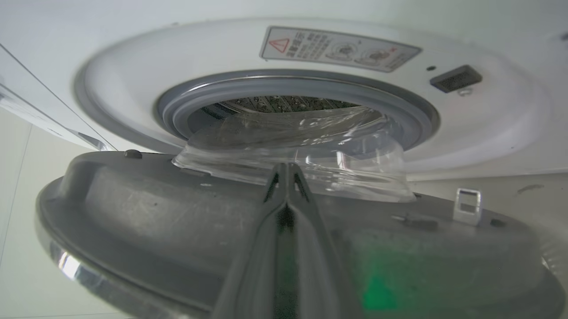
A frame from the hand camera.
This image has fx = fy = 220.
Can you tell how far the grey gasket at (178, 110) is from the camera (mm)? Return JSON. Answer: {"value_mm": 215}
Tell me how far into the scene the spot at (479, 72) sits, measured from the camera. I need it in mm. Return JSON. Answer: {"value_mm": 129}
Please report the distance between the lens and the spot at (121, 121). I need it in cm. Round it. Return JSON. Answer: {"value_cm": 26}
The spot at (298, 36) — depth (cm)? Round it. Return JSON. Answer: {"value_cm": 12}
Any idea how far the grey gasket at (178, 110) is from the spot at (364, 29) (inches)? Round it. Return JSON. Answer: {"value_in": 7}
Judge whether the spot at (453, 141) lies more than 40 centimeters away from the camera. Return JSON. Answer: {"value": false}
